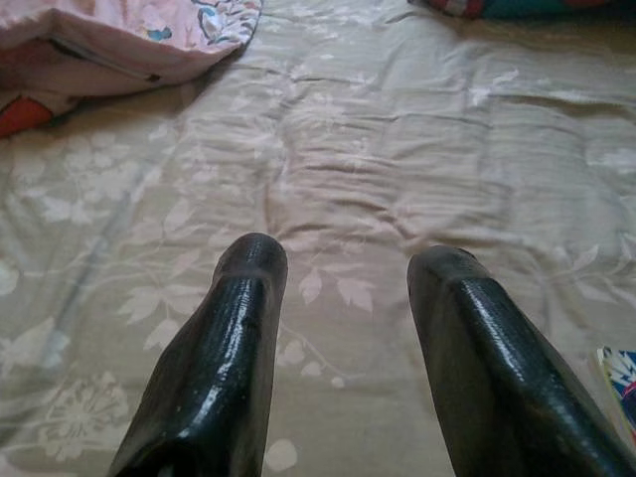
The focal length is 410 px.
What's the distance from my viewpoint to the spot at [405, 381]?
31.8 cm
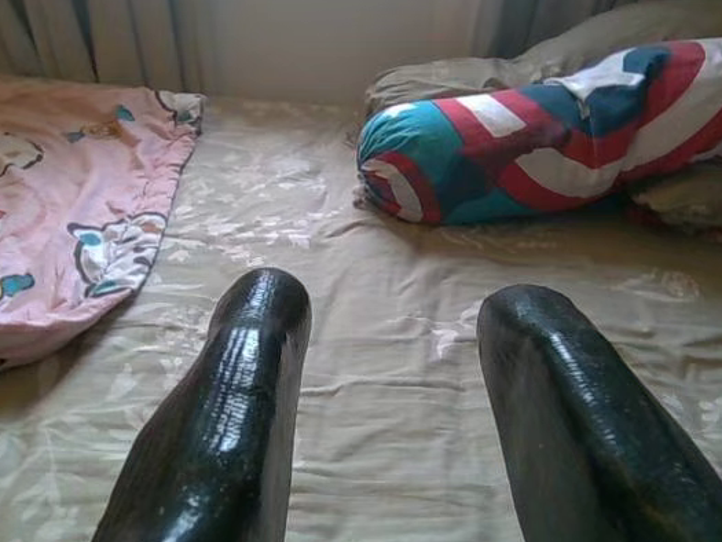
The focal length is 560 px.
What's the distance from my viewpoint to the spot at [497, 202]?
85.8 cm
